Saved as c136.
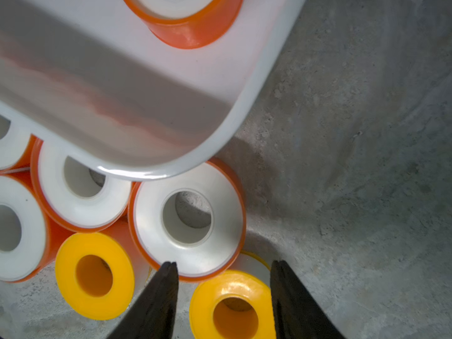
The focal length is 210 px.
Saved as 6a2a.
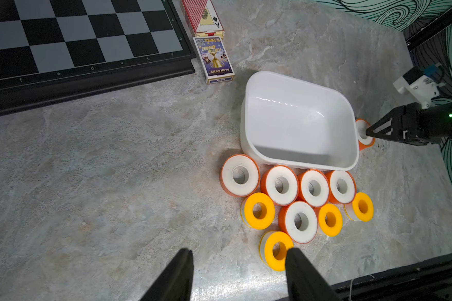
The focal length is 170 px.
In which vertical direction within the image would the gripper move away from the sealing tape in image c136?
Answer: Down
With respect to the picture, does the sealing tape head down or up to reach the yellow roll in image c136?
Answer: Down
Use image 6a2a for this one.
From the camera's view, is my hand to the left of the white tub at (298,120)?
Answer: Yes
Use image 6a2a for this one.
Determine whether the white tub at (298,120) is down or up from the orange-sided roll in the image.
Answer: Up
